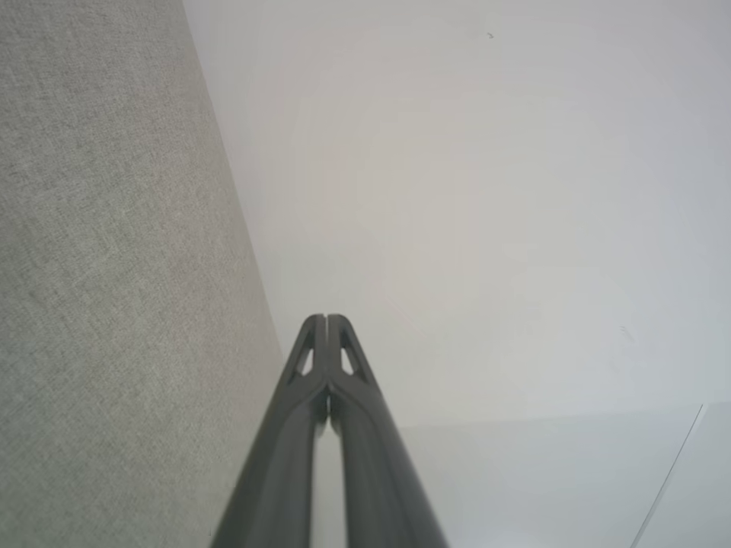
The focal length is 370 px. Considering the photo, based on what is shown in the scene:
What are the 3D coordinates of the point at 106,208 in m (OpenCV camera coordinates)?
(-0.139, -0.035, 0.184)

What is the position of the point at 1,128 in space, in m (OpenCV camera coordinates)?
(-0.147, -0.059, 0.130)

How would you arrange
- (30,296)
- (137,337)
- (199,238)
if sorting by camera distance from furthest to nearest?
1. (199,238)
2. (137,337)
3. (30,296)

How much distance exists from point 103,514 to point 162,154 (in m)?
0.218

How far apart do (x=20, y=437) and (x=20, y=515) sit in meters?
0.031

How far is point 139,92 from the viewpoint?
0.743 feet

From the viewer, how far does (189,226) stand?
0.883 ft

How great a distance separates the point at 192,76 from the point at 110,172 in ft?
0.579

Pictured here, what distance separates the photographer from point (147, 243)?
21.6 cm

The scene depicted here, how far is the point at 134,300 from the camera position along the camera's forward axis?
0.656 ft

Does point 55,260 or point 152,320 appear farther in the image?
point 152,320

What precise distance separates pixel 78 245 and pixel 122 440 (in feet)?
0.342

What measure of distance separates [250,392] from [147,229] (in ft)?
0.653

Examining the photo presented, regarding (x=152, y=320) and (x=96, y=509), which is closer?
(x=96, y=509)

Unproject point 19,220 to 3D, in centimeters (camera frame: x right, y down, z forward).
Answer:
(-14.2, -2.2, 13.6)

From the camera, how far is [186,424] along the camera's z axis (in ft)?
0.790

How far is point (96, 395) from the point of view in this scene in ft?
0.552

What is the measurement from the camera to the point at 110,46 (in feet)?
0.660

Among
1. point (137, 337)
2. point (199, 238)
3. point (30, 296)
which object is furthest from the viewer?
point (199, 238)

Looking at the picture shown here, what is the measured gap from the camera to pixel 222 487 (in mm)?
285

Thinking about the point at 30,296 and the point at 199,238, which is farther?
the point at 199,238

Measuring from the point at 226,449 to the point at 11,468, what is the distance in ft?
0.593

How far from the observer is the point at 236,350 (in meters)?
0.329
